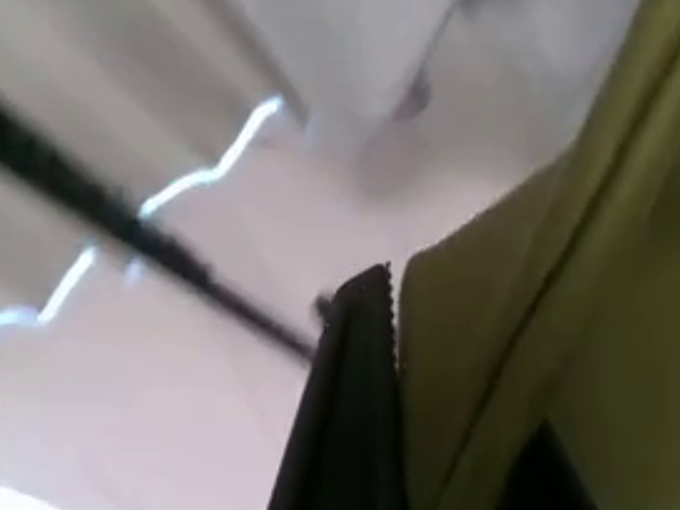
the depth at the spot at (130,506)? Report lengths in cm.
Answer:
Around 124.4 centimeters.
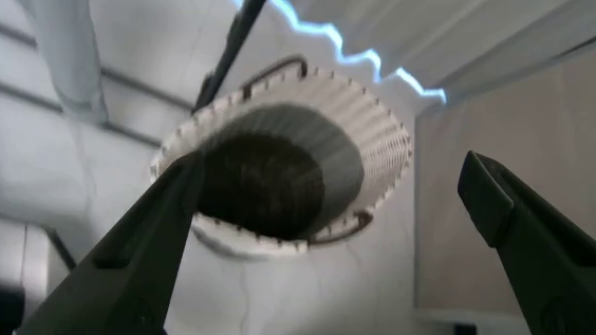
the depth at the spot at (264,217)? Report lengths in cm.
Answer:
Around 103.8 centimeters.
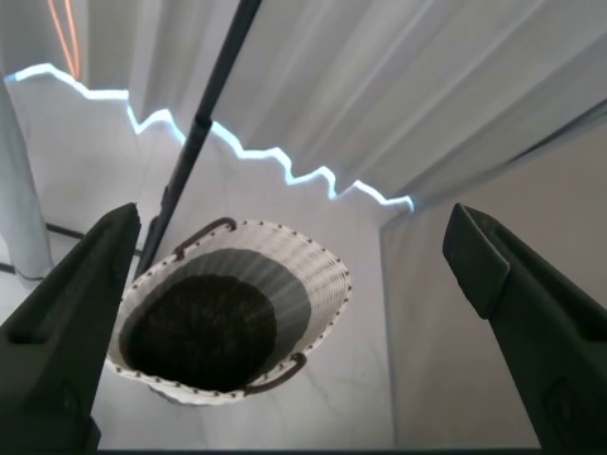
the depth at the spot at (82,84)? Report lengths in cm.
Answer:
Around 131.0 centimeters.
